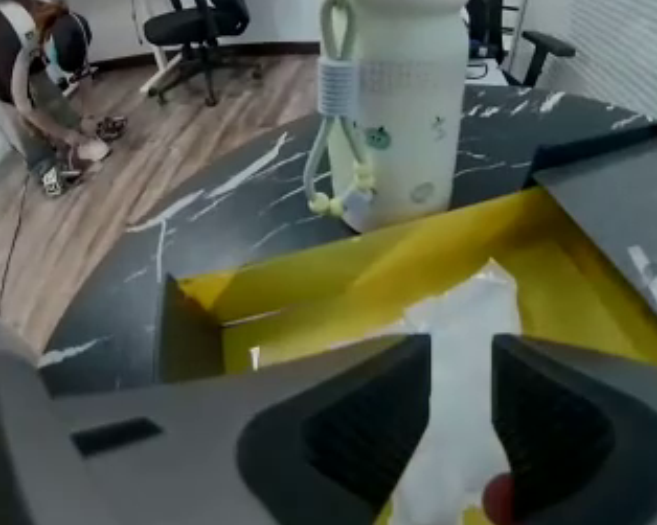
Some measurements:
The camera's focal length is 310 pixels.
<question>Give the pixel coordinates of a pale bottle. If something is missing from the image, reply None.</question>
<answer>[396, 99]</answer>
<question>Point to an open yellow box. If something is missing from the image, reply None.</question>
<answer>[302, 272]</answer>
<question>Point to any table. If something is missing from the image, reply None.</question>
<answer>[195, 197]</answer>
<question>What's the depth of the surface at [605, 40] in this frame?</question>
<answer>0.437 metres</answer>
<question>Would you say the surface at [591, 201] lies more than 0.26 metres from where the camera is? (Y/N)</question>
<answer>N</answer>
